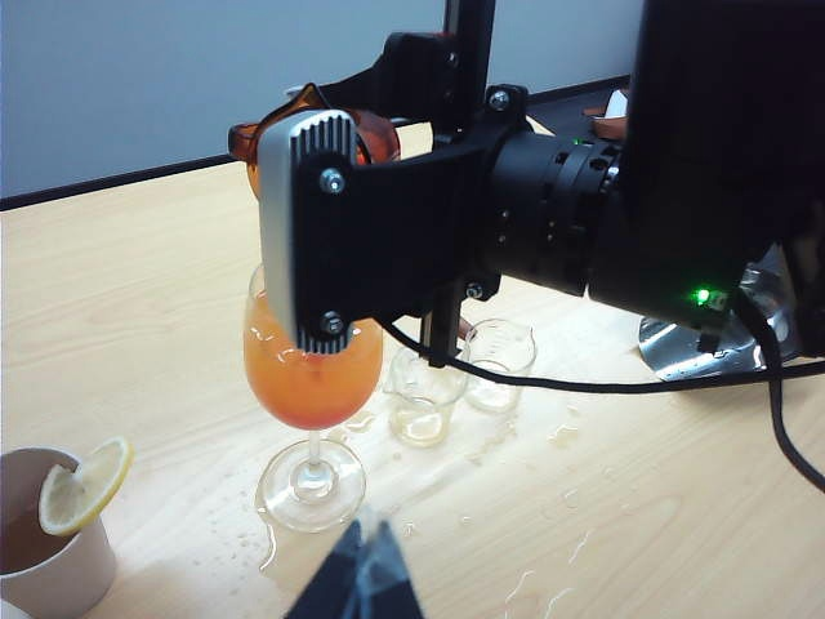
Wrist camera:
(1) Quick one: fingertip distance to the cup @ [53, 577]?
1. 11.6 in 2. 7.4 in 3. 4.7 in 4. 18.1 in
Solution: 1. 11.6 in
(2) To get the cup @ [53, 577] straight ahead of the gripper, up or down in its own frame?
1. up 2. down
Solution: 2. down
